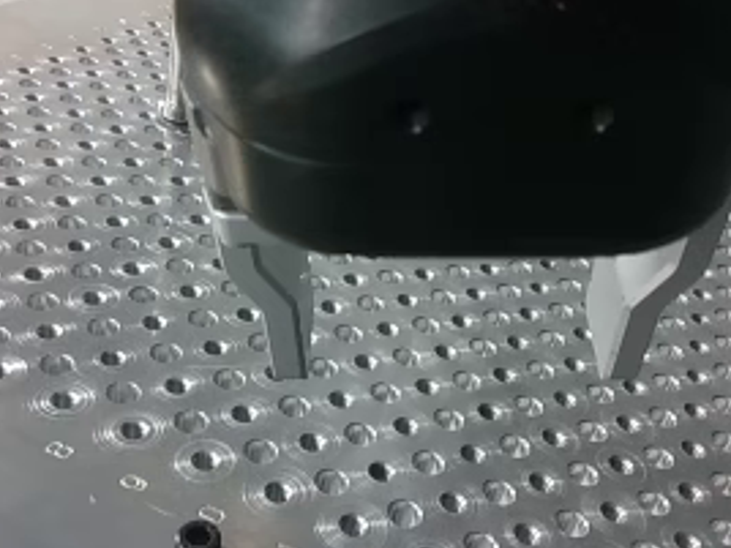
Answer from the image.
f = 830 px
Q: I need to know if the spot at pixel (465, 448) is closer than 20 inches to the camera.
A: yes
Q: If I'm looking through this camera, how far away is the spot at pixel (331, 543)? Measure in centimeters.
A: 19.0
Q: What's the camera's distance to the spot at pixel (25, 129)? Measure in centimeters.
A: 32.9
